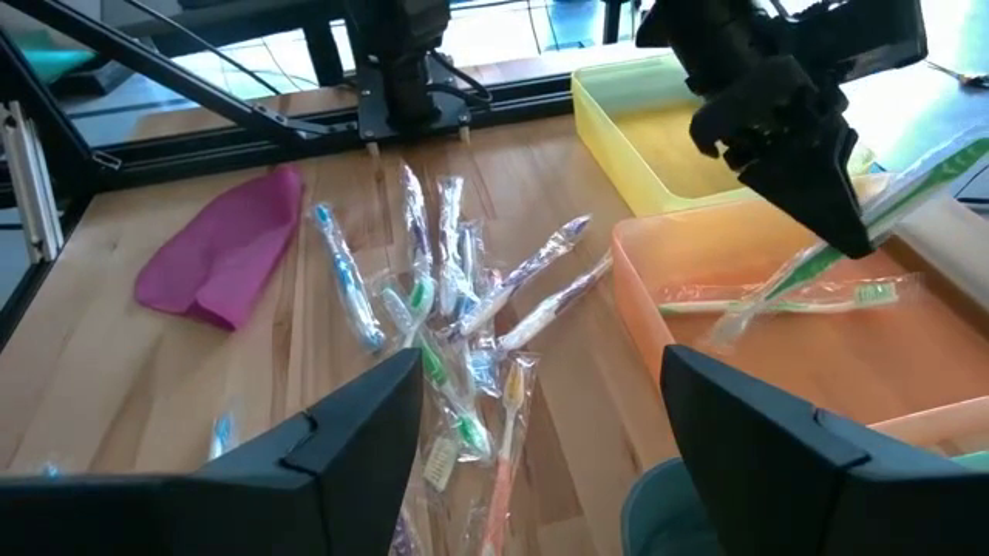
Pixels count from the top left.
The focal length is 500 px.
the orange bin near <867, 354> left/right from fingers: right: 0.242 meters
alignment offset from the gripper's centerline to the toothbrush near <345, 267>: left: 0.146 meters, down: 0.085 meters
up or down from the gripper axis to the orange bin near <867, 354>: down
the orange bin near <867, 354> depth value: 0.346 meters
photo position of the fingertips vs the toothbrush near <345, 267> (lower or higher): lower
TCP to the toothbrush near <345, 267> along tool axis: 0.301 meters
